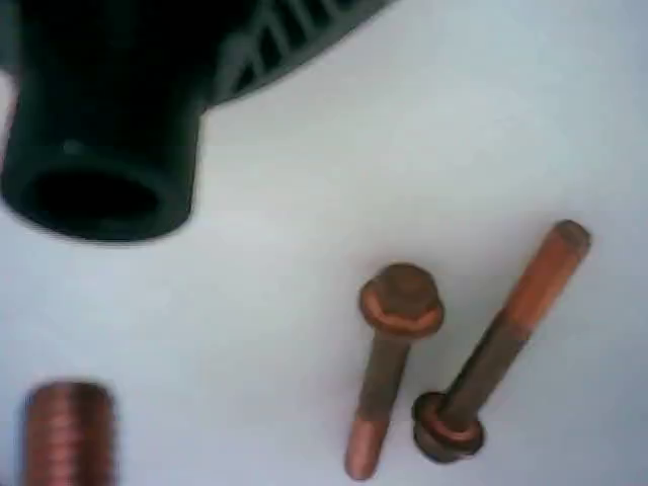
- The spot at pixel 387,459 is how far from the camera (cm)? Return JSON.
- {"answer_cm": 19.4}
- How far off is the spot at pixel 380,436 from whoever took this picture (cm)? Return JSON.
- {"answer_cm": 17.8}
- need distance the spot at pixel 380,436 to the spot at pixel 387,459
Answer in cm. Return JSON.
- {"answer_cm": 2.3}
